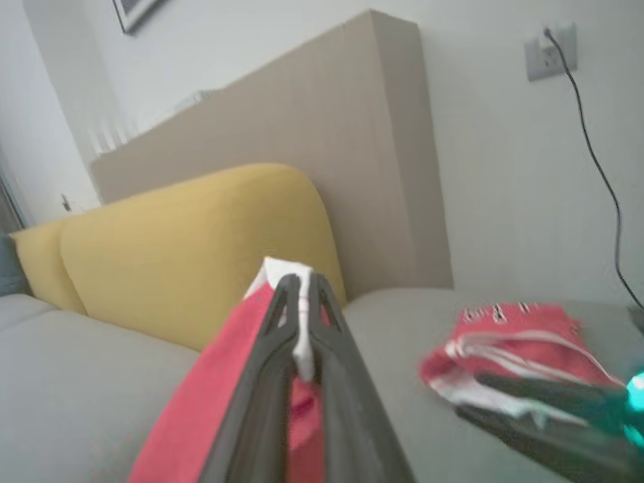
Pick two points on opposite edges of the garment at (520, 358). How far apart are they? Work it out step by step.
True span ≈ 15.9 cm
Edges: (433, 351), (602, 366)
Span in pixels = √((602 − 433)² + (366 − 351)²) = 170 px
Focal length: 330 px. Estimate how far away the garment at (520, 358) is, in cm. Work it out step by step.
Depth = focal length × true span ÷ span in pixels = 330 × 15.9 ÷ 170 = 30.9 cm
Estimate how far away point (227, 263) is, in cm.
59.4
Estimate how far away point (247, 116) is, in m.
0.832
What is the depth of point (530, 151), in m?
0.724
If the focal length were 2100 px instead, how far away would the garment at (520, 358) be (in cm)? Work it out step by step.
Depth = focal length × true span ÷ span in pixels = 2100 × 15.9 ÷ 170 = 196.4 cm
